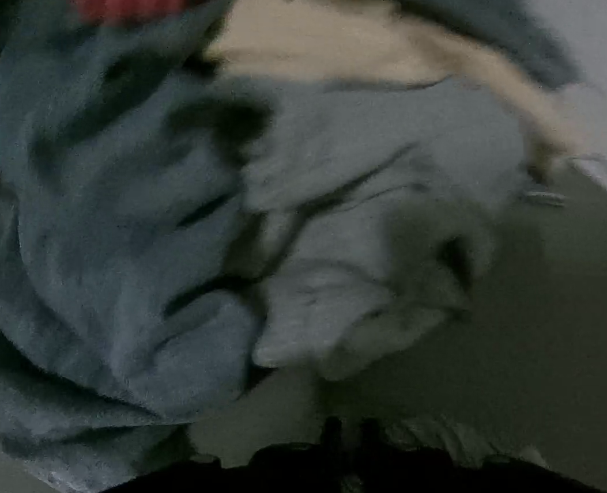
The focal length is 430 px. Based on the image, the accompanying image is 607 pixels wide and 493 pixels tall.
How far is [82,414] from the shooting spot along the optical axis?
152 millimetres

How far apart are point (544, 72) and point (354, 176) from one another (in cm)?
15.0

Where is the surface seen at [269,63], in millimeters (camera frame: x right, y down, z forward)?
(-18, -86, 190)

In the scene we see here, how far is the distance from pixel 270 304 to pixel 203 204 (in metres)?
0.049

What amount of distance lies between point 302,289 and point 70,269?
98 mm

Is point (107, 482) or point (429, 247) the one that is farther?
point (429, 247)

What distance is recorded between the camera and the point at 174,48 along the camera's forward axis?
0.172 metres

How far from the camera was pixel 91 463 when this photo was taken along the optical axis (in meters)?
0.148

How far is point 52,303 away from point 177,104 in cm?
9.5

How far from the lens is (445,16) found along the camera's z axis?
0.207m

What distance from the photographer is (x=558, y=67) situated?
231 millimetres

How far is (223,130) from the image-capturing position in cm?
17.2

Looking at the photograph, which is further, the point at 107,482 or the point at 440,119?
the point at 440,119

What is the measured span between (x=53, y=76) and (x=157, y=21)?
0.185 ft

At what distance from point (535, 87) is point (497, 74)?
0.031m

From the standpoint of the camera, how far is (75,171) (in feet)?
0.509

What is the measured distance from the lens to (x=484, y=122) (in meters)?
0.213

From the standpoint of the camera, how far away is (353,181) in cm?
18.9

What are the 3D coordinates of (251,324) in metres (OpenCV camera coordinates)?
(-0.020, 0.030, 0.166)

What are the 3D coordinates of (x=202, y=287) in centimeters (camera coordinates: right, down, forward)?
(-3.9, 1.5, 16.4)
